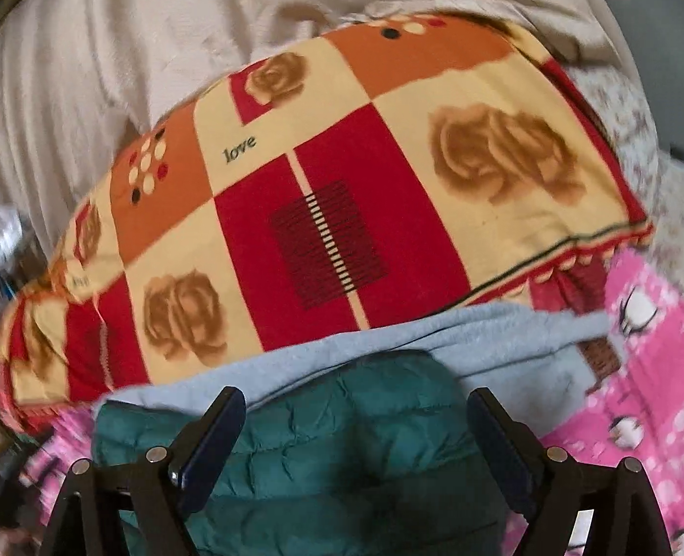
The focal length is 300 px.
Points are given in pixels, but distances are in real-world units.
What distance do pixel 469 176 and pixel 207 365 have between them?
0.440 meters

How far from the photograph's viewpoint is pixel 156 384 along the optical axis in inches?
17.50

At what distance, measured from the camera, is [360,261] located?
361mm

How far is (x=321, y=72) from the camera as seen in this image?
0.375 metres

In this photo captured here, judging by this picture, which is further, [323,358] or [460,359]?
[323,358]

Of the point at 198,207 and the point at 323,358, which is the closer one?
the point at 323,358

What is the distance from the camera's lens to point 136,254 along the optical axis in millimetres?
468

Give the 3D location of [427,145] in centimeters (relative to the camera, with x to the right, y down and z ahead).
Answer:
(10.2, -16.3, 33.4)

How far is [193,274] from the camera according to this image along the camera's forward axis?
0.425 metres

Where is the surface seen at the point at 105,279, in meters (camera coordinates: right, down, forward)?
(-0.503, -0.012, 0.499)

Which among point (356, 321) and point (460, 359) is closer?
point (460, 359)

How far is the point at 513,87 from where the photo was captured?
0.296 m

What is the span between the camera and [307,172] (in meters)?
0.383

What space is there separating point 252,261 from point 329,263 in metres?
0.109

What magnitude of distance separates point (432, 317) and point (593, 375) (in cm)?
18.6

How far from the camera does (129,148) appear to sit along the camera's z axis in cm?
50.3

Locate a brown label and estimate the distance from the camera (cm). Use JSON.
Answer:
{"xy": [603, 358], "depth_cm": 19.5}

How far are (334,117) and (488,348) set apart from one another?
1.116 ft
